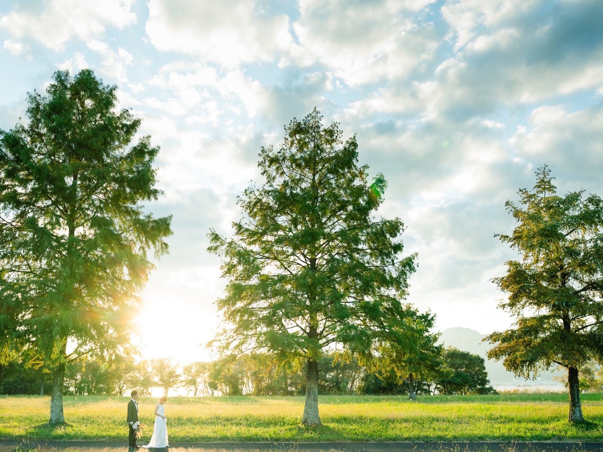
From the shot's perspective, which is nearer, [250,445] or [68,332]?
[250,445]

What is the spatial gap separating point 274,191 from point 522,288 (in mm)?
12662

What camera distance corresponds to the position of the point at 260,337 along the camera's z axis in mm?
16706

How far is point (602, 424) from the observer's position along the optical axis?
19.5 meters

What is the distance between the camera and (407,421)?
2013 centimetres

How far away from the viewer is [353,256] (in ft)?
61.9

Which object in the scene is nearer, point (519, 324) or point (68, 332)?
point (68, 332)

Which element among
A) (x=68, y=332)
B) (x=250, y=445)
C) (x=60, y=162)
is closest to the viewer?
(x=250, y=445)

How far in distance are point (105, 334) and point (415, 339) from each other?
13.0 metres

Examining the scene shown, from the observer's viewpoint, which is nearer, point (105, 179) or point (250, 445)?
point (250, 445)

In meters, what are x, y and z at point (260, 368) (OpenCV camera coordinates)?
(-1.78, 6.14, 18.25)

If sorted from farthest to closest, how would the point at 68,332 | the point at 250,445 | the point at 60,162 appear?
1. the point at 60,162
2. the point at 68,332
3. the point at 250,445

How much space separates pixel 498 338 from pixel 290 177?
1298 cm

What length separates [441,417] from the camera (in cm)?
2133

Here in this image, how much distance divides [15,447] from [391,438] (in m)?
12.6

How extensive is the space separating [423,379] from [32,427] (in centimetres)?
1948

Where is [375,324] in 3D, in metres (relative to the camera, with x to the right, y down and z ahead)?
(3.02, 4.09, 17.99)

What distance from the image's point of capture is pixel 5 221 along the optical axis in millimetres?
17781

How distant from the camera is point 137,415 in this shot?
12886 mm

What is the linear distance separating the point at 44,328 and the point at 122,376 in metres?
67.4

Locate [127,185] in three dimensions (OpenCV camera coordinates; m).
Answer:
(-7.99, -1.85, 19.29)

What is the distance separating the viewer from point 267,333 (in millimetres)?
16265

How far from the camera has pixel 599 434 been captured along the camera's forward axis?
17075 mm
